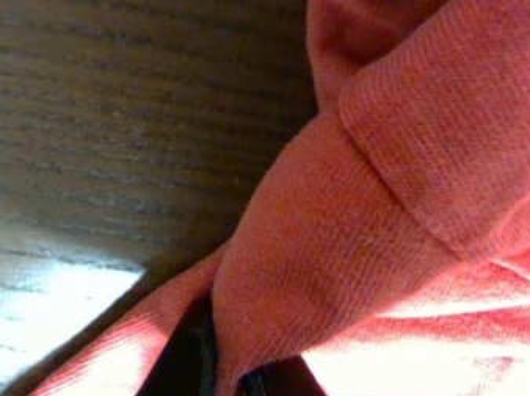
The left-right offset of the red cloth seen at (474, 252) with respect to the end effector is 4.3 centimetres right.
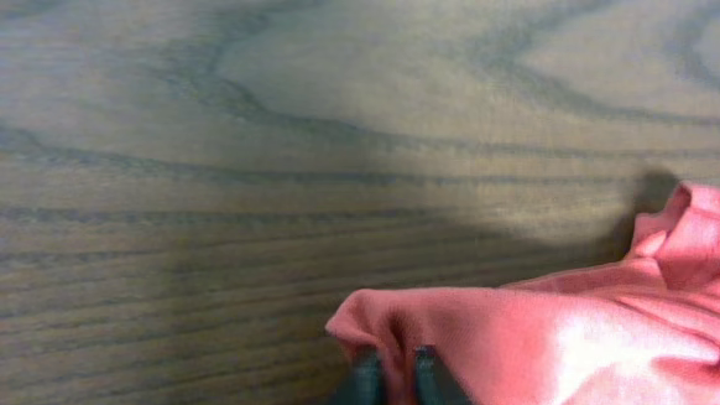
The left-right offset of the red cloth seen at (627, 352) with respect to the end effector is 7.1 centimetres right.
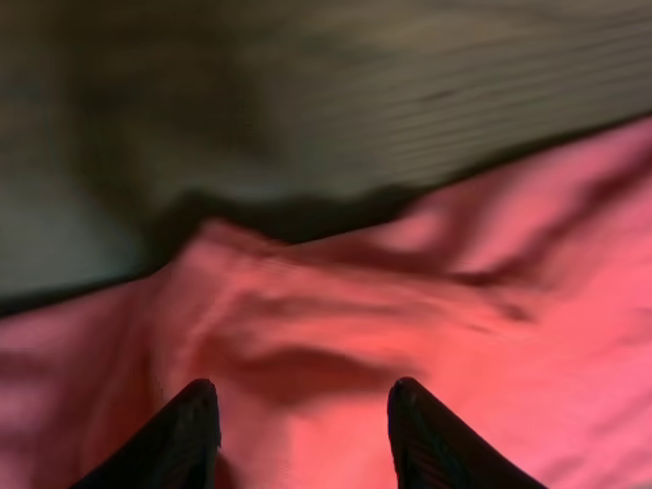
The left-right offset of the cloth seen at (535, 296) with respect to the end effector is 9.4 centimetres right.
